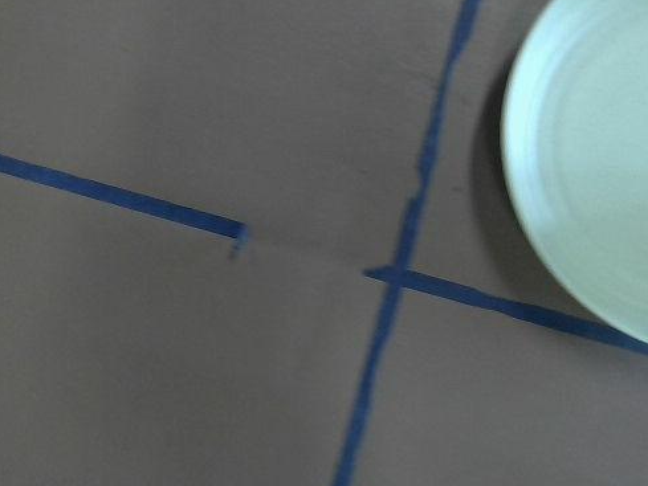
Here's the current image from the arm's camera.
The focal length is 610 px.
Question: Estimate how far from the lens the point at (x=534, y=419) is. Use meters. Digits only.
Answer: 0.356

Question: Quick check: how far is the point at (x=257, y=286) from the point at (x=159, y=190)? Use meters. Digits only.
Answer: 0.081

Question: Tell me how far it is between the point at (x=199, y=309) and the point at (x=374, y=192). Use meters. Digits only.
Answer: 0.122

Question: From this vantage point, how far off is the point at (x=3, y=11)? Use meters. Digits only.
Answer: 0.354

